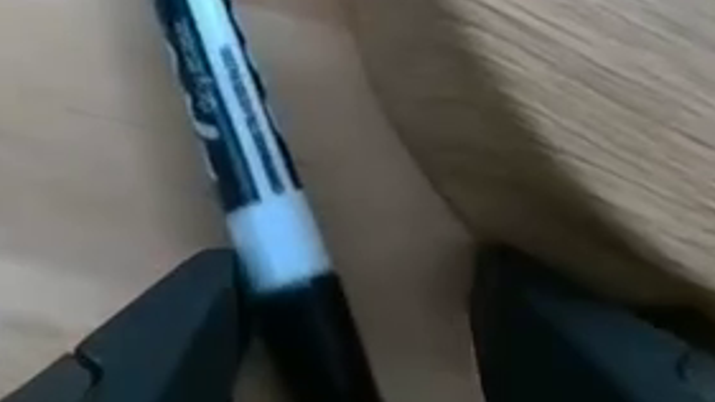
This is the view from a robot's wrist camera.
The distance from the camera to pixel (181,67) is 4.1 inches.
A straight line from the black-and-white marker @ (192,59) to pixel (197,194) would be 0.7 inches long.
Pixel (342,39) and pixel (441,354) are 1.8 inches apart.
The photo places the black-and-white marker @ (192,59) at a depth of 4.1 inches.
